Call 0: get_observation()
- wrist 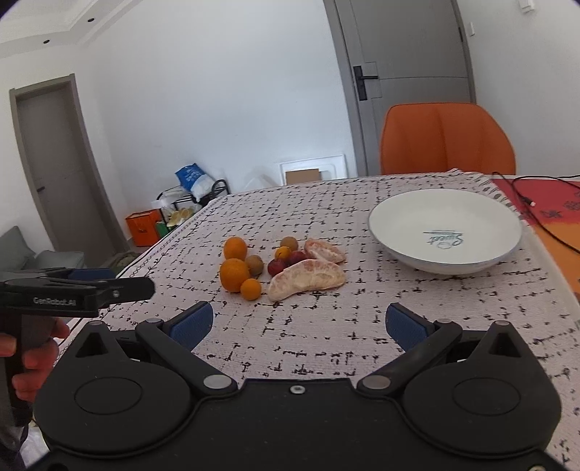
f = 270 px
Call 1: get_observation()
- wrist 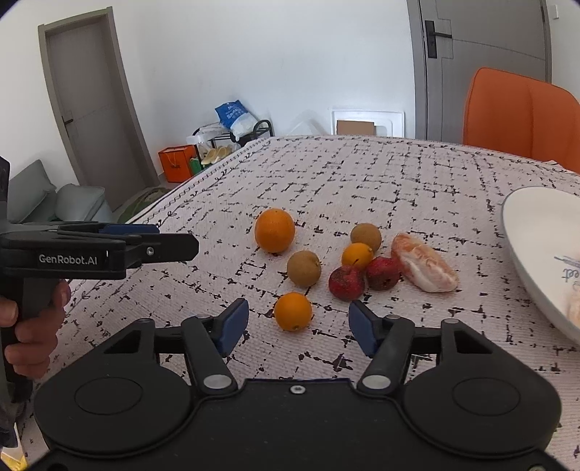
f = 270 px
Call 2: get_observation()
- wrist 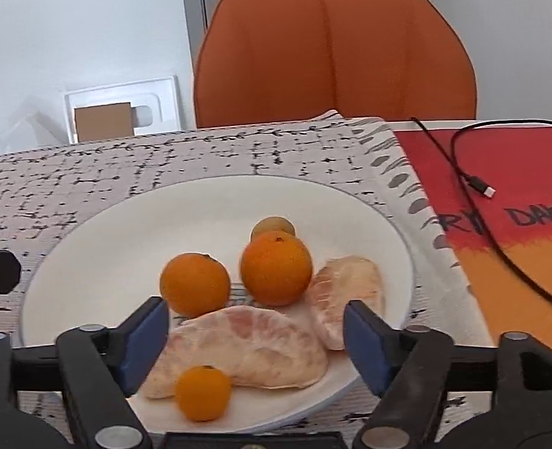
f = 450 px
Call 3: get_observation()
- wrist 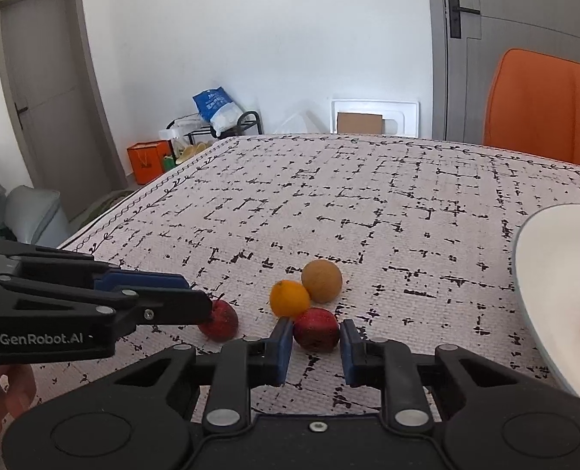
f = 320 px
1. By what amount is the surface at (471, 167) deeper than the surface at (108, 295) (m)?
0.19 metres behind.
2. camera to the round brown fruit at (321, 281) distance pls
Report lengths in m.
Somewhere near 0.19 metres.
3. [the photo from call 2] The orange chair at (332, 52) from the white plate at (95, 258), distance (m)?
Roughly 0.61 metres in a straight line.
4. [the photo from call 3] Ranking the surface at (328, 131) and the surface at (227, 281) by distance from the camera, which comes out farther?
The surface at (328, 131) is deeper.
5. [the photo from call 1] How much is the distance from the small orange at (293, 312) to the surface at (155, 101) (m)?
Around 2.73 metres.
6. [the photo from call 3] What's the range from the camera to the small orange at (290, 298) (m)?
Maybe 0.17 metres.
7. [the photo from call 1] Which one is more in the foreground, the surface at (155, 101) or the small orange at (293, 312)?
The small orange at (293, 312), it seems.
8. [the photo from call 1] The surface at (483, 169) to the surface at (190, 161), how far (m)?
About 2.27 metres.
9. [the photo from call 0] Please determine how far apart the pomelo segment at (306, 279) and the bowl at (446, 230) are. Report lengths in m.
~0.21 metres
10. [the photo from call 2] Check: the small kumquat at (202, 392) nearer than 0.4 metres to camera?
Yes.
